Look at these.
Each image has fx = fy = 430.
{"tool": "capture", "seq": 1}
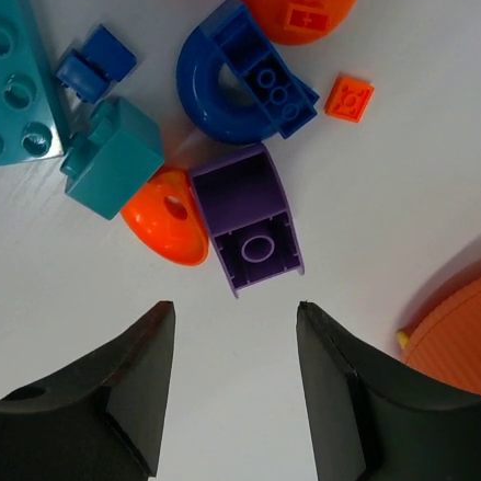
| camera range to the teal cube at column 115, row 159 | 5.7 inches |
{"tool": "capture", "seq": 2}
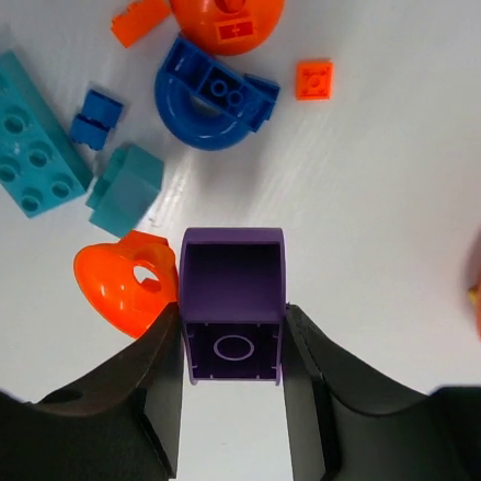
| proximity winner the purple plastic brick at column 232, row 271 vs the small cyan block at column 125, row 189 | the purple plastic brick |
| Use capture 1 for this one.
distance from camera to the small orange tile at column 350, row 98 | 7.1 inches |
